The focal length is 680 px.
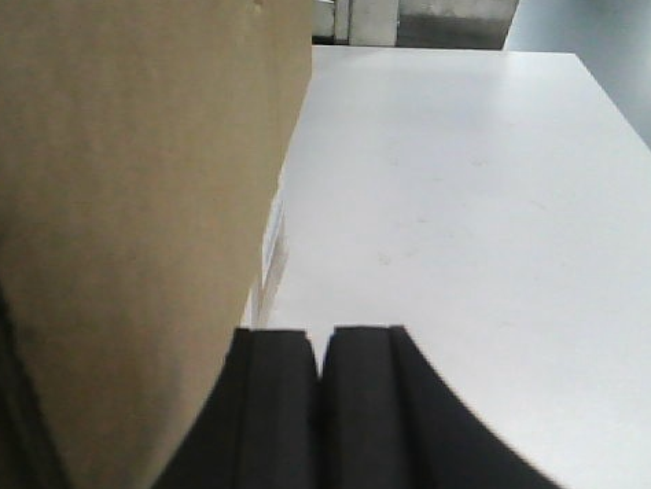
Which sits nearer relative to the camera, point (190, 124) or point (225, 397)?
point (225, 397)

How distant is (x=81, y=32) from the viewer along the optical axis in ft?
0.309

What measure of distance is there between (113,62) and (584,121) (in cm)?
52.3

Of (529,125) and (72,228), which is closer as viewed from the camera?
(72,228)

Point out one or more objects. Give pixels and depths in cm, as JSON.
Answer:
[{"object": "box", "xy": [121, 103], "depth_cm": 10.9}]

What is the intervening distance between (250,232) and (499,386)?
0.586ft

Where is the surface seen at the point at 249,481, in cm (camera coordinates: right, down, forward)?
(-0.8, 2.5, 7.5)

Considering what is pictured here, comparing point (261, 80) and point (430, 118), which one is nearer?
point (261, 80)

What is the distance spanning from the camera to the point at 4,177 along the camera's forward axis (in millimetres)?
78

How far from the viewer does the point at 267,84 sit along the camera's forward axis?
0.220 meters

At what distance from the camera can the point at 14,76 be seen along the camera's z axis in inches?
3.08

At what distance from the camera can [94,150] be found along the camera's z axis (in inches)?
3.93

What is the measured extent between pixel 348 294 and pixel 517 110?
0.923 feet

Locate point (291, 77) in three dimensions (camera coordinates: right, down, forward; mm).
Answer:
(-14, -68, 270)

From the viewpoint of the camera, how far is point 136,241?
11.9 centimetres

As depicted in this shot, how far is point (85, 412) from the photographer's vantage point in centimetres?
10.4

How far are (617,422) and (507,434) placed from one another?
0.163ft

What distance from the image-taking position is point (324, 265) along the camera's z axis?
1.334ft
